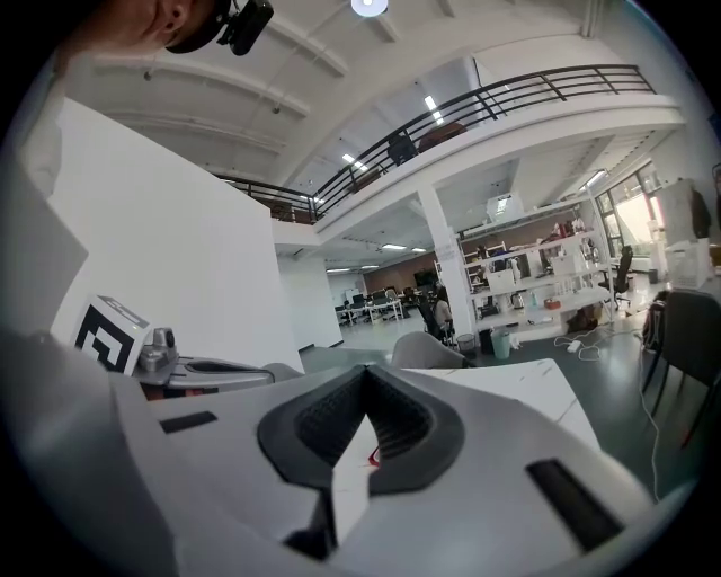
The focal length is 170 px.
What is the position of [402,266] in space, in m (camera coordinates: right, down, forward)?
(1.455, -0.727, 6.435)

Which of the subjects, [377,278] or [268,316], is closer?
[268,316]

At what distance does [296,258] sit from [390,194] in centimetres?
308.8

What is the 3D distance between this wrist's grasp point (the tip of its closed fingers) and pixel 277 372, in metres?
1.264

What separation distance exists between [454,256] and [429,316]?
1.115 metres

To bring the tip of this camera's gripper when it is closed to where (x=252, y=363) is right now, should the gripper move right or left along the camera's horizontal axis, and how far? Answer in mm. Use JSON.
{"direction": "left", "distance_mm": 748}

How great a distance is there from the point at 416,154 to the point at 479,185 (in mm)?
1379

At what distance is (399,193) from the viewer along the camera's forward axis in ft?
7.843

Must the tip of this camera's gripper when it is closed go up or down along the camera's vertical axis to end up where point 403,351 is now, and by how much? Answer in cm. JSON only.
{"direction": "down", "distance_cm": 37.6}

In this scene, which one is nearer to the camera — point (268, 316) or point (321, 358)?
point (268, 316)

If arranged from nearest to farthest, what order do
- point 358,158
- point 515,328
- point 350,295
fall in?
point 515,328 → point 358,158 → point 350,295

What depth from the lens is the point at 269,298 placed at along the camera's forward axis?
118.8 cm

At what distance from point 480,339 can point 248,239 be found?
2.654m

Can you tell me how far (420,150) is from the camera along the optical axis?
240.0 centimetres

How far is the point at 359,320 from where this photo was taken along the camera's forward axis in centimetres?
618.3

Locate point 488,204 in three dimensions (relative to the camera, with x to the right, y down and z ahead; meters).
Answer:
(1.643, -1.078, 1.847)

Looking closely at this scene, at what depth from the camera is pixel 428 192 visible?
212.8cm

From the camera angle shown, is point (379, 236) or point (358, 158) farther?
point (379, 236)

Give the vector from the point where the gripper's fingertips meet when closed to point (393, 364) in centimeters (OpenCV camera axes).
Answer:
(18.5, 43.8, 88.1)

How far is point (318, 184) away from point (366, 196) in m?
5.077

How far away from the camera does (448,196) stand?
9.827 ft

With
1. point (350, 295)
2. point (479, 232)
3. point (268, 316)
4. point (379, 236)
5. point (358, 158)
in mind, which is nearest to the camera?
point (268, 316)

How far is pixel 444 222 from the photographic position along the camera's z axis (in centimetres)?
210.5

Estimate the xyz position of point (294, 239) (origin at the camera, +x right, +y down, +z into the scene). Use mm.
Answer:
(-1399, -912, 3168)

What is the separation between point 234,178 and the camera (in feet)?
7.886

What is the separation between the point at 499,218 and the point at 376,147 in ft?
8.193

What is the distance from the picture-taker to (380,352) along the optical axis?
3242 mm
